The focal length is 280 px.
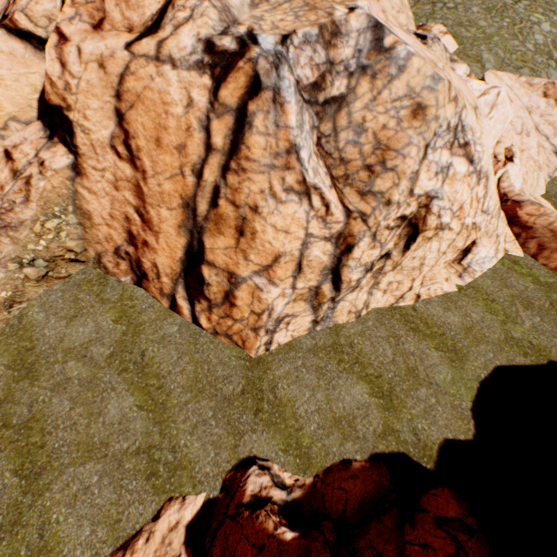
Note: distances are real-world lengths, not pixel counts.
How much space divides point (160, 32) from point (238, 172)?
13.5ft

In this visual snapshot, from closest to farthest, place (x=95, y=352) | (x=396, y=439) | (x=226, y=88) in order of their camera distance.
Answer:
(x=226, y=88) < (x=396, y=439) < (x=95, y=352)

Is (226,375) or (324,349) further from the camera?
(324,349)

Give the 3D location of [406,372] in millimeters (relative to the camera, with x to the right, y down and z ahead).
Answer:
(4202, 3091, 9117)

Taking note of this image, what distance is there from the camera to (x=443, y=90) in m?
6.95

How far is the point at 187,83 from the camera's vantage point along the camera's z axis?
6988 mm

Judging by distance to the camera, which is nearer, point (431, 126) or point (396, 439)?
point (431, 126)

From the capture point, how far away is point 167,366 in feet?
28.5

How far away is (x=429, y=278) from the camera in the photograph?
10.4 metres

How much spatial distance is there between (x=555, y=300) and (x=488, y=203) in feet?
19.0

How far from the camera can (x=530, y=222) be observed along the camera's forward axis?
12773mm

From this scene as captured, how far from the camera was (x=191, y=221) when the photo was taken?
8.09 metres

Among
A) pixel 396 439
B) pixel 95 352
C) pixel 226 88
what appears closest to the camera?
pixel 226 88

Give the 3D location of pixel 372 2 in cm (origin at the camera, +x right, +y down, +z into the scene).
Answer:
(255, -753, 759)

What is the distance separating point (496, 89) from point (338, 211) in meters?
11.4

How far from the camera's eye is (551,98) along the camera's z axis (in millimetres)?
16891

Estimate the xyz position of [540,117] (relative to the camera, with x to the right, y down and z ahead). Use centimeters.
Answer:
(1569, -963, 1670)

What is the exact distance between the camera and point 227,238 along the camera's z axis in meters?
7.90

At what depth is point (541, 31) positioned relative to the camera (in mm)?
20812

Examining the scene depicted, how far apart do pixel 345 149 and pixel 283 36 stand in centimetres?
297

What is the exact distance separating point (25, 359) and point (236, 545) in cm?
793

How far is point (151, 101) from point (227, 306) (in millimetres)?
5937
